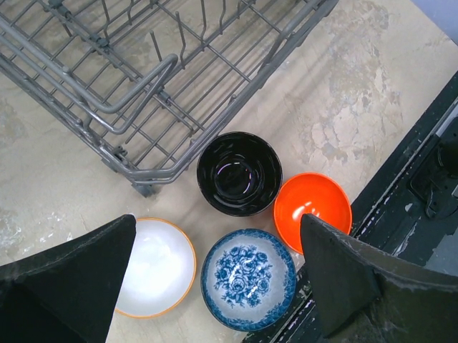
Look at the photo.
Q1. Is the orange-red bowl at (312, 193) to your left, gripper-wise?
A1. no

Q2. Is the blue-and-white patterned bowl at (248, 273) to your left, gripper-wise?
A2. no

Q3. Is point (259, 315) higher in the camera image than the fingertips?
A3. no

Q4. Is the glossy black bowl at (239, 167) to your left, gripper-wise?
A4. no

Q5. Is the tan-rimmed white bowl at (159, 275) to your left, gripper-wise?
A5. yes

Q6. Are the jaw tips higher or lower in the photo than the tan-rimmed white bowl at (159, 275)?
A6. higher

